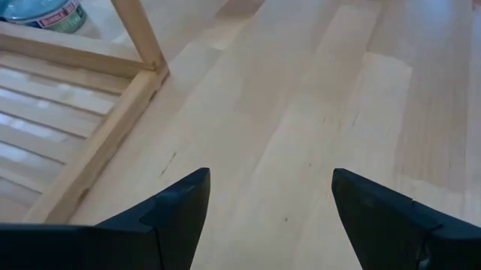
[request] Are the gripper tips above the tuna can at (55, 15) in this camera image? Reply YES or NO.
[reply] NO
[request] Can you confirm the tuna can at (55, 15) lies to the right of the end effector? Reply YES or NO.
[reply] NO
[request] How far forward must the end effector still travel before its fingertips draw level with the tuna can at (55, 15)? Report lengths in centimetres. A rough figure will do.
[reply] 22
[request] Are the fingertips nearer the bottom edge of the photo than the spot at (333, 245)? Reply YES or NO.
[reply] NO
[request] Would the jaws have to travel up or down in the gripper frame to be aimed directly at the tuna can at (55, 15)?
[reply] up
